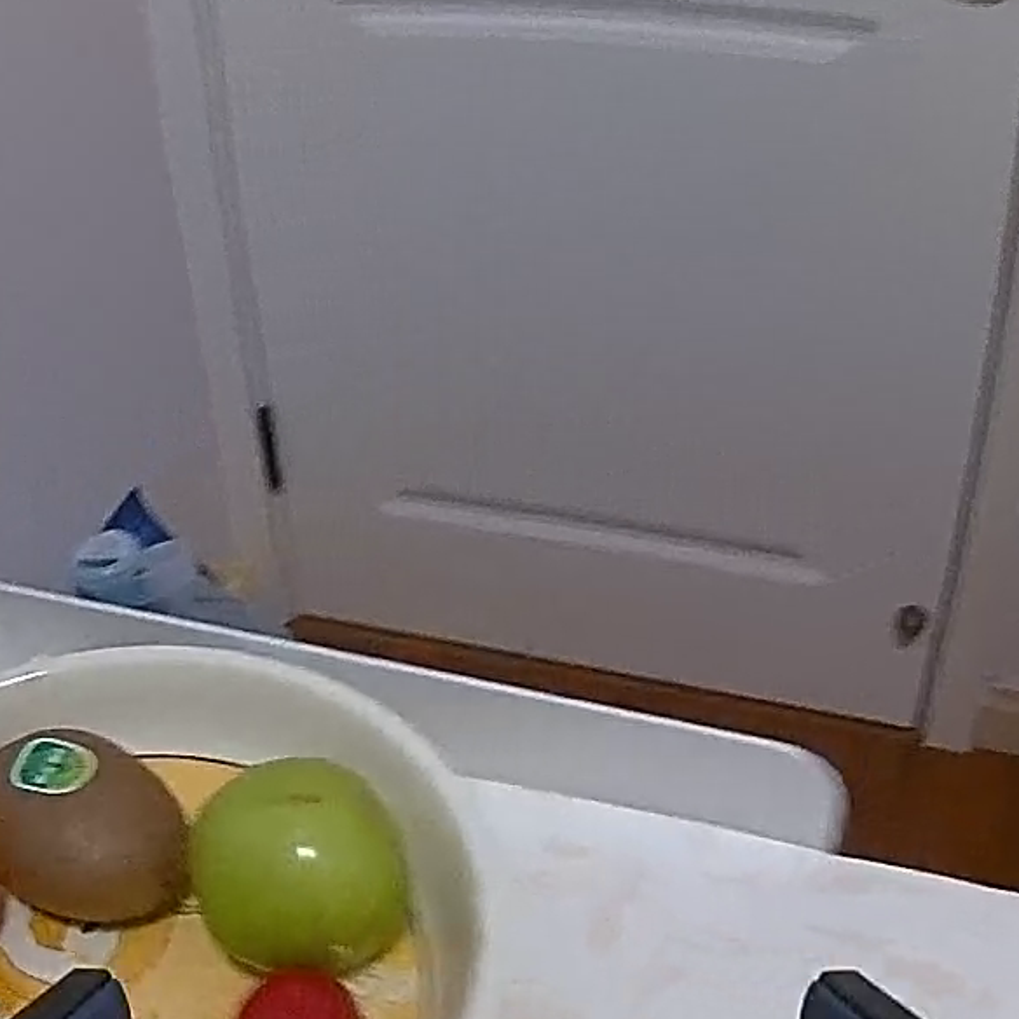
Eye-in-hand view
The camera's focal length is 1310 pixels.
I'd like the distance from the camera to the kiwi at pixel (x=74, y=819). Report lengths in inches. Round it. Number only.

12

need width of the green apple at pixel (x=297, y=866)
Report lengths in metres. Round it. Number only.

0.05

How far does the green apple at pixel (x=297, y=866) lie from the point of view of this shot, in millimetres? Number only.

288

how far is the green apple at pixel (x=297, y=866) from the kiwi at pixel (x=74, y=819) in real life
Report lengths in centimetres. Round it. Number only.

6

